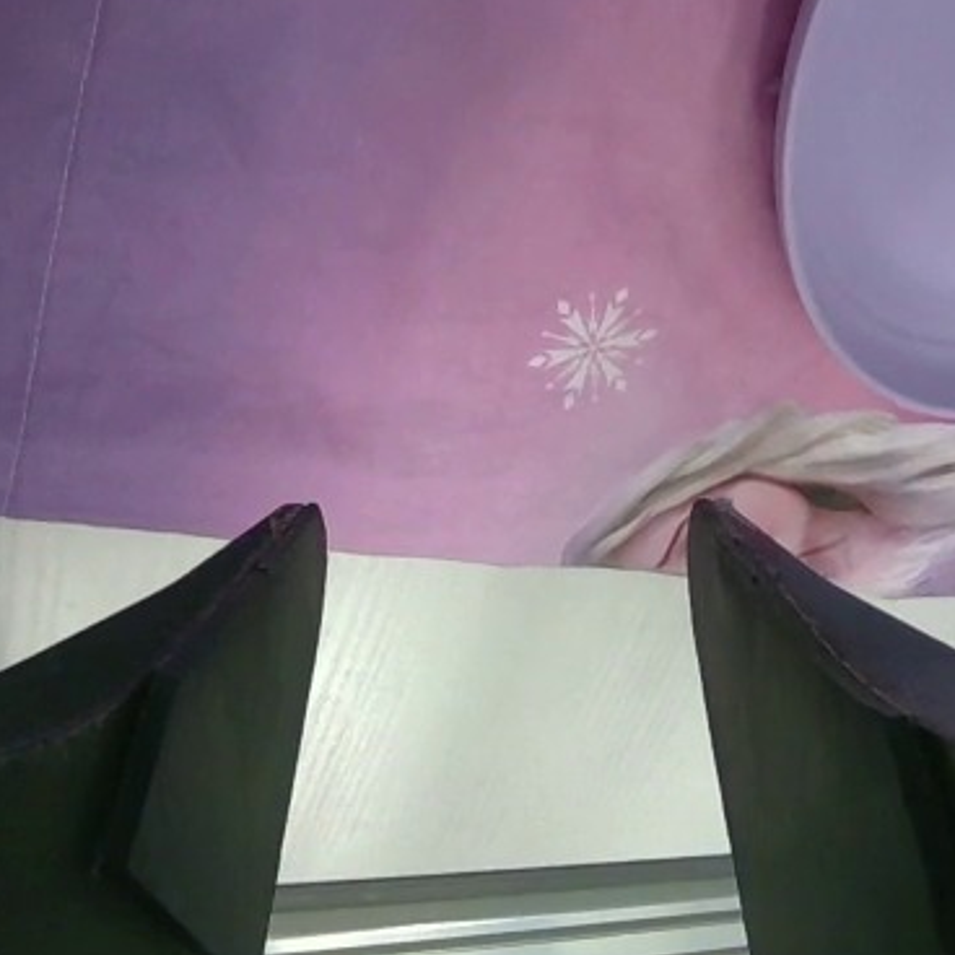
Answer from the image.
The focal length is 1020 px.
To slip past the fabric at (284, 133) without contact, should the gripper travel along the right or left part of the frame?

right

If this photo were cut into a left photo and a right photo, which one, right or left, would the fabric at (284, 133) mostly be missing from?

right

